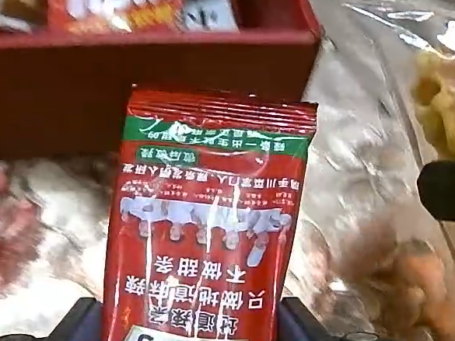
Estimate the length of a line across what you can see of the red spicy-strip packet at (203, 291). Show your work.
Real size ≈ 4.7 cm
Endpoints: (104, 281), (279, 299)
Size in pixels = sqrt((279 - 104)^2 + (299 - 281)^2) = 176 px
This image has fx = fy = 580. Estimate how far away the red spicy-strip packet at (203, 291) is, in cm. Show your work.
Depth = focal length * real size / size in pixels = 580 * 4.7 / 176 = 15.5 cm
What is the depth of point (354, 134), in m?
0.270
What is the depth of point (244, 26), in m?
0.287
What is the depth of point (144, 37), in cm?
20.1
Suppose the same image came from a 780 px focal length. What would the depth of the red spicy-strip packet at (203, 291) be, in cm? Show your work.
Depth = focal length * real size / size in pixels = 780 * 4.7 / 176 = 20.8 cm
